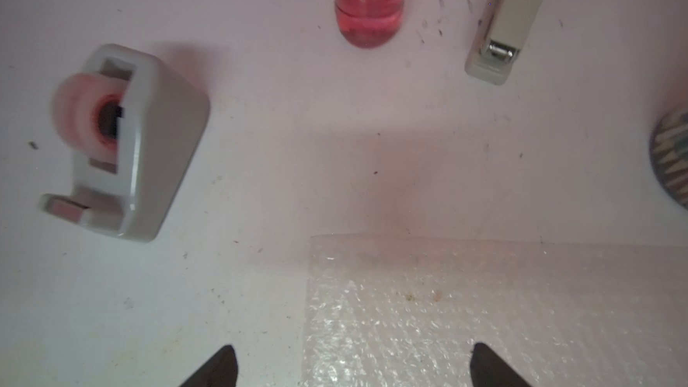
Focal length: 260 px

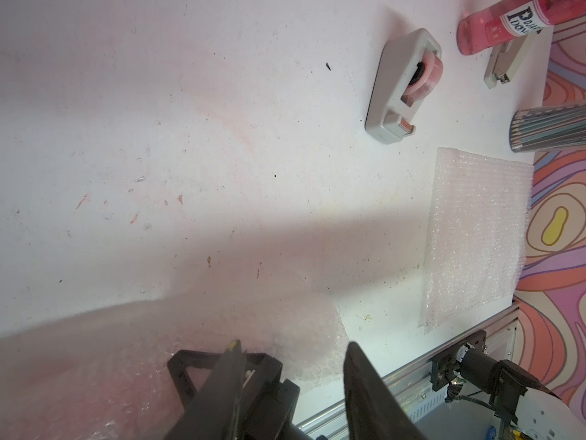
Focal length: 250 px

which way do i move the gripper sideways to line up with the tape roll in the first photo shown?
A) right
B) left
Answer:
B
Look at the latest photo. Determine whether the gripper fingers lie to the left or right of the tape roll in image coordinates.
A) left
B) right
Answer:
A
